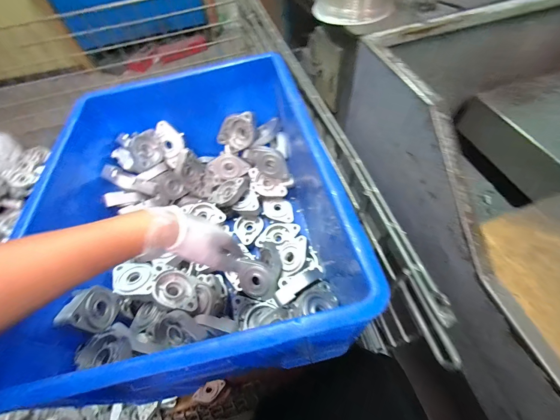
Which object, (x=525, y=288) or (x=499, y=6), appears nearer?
(x=525, y=288)

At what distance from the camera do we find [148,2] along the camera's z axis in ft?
2.524

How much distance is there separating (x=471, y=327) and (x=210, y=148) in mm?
659

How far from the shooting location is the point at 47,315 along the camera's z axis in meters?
0.330

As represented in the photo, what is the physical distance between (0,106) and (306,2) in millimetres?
1557

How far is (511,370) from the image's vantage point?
256 millimetres

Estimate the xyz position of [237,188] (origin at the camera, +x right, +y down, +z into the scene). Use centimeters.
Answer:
(-9.9, -4.9, 60.4)

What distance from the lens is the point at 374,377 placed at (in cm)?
49.5

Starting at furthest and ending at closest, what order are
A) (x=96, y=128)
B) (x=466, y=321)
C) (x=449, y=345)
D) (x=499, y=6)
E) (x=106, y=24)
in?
(x=106, y=24) → (x=96, y=128) → (x=499, y=6) → (x=466, y=321) → (x=449, y=345)

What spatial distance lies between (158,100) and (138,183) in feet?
0.708

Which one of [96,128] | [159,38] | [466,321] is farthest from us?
[159,38]

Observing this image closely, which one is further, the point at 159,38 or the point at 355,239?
the point at 159,38

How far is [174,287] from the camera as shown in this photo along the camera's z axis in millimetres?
448

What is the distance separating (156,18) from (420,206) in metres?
0.945

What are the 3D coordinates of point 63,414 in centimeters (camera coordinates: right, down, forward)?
(-60.6, 57.2, 73.1)

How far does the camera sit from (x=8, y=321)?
0.805 feet

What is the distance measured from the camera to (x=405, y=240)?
0.891 feet

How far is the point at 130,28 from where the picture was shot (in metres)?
0.809

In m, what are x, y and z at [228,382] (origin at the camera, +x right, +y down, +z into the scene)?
(-0.165, 0.551, 0.834)

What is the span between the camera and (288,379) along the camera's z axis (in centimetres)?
53.8

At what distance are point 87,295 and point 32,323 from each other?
63 mm

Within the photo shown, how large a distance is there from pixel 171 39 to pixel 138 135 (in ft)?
1.799

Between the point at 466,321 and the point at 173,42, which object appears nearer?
the point at 466,321
